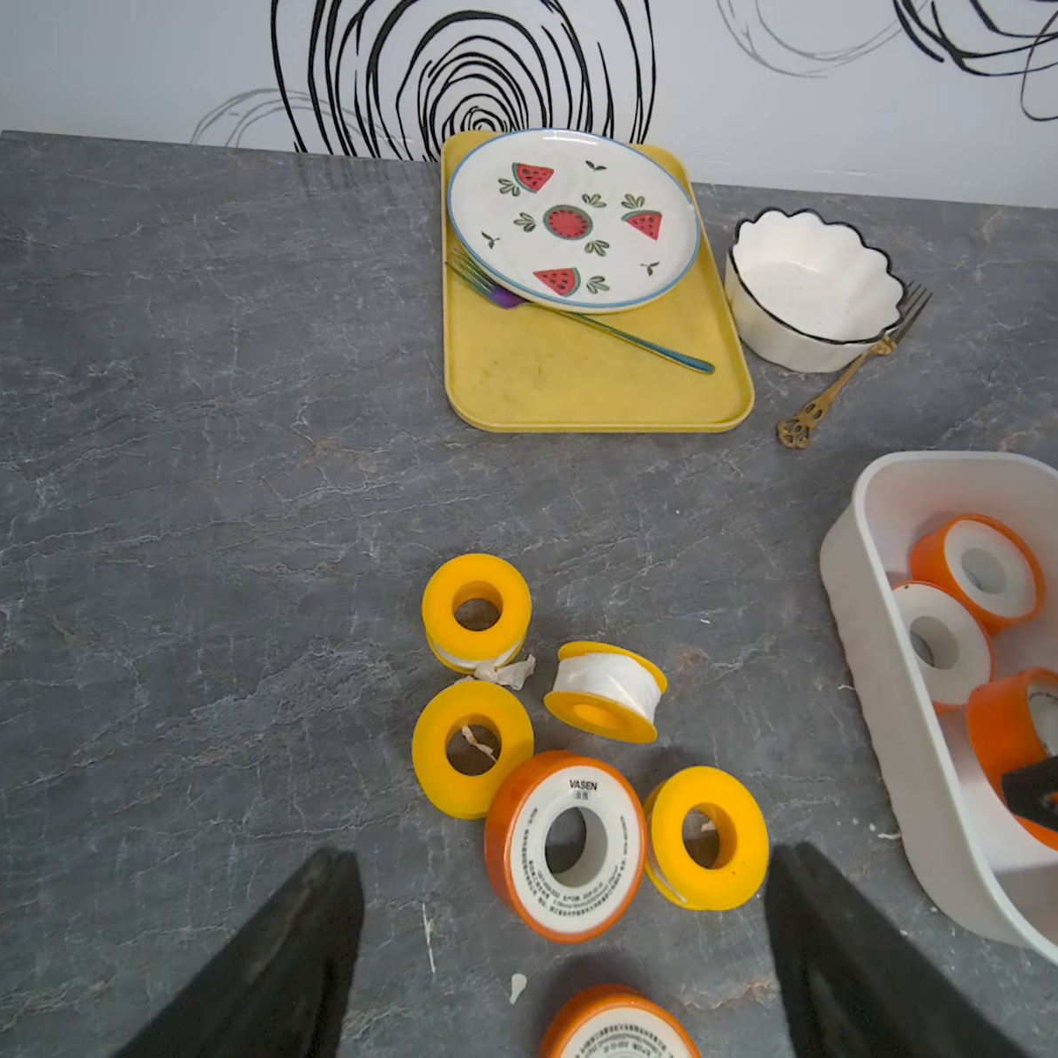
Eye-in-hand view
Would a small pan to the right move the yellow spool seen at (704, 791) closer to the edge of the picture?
no

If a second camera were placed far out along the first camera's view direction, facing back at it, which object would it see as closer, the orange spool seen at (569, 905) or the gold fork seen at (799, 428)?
the gold fork

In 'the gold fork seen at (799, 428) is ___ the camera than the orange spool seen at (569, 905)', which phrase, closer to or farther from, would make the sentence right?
farther from

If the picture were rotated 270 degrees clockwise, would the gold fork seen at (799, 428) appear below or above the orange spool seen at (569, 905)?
above

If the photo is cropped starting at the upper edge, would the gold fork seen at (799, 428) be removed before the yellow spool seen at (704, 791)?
yes

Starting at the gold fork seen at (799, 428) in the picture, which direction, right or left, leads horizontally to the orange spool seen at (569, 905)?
left

